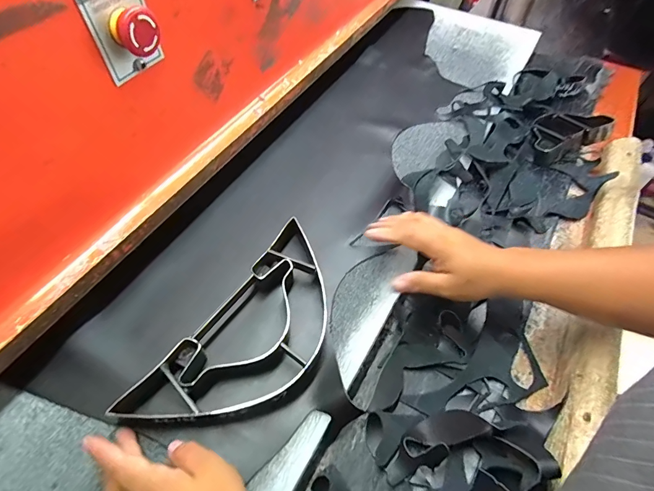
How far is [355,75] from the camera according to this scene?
699 millimetres

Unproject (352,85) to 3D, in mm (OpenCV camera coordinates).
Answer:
(47, -293, 682)

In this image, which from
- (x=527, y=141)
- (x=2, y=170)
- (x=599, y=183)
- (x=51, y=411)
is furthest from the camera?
(x=527, y=141)

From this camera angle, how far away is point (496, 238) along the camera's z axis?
547mm

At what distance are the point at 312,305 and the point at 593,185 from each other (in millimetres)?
474

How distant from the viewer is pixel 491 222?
1.811 feet

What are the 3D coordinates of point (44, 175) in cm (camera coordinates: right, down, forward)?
(-24.9, -6.1, 32.9)

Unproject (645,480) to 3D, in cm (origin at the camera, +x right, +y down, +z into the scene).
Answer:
(16.2, 12.0, 18.9)

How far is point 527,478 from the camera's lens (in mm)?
321

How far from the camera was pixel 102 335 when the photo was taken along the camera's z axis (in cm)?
40.5

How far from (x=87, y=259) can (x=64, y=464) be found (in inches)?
7.42

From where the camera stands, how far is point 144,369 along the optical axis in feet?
1.311

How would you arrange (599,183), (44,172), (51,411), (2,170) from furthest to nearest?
(599,183) > (51,411) > (44,172) > (2,170)

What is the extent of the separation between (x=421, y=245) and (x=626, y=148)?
448mm

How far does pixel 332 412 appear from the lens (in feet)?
1.207

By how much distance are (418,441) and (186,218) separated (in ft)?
1.339

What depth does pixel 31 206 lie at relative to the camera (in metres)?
0.333

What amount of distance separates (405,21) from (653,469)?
88.3 centimetres

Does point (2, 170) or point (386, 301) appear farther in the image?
point (386, 301)

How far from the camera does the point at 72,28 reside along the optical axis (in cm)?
28.9

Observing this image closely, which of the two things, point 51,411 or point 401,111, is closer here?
point 51,411

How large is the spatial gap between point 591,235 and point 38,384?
0.685 metres

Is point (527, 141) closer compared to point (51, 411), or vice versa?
point (51, 411)
